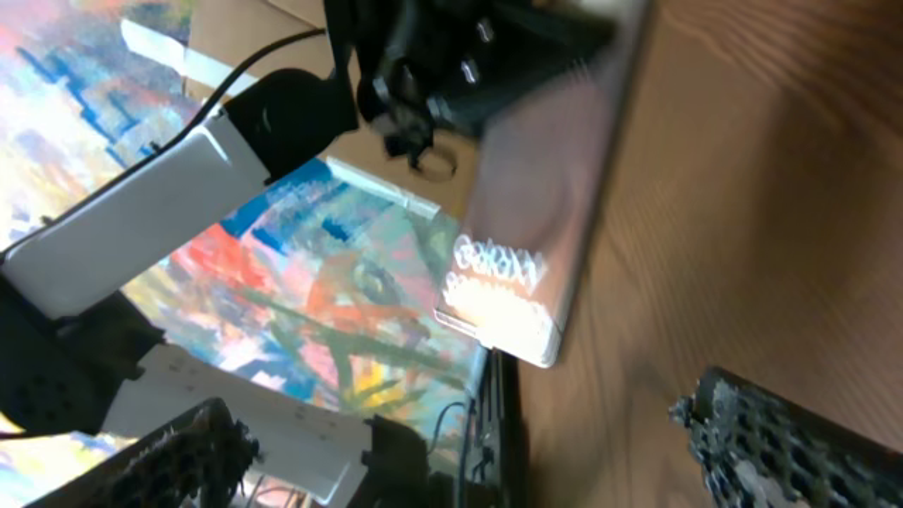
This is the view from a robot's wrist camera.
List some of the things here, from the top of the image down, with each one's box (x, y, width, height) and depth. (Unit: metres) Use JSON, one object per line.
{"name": "colorful abstract painting", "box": [0, 0, 477, 507], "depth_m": 1.097}
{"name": "brown cardboard box", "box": [186, 0, 291, 219], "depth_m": 0.755}

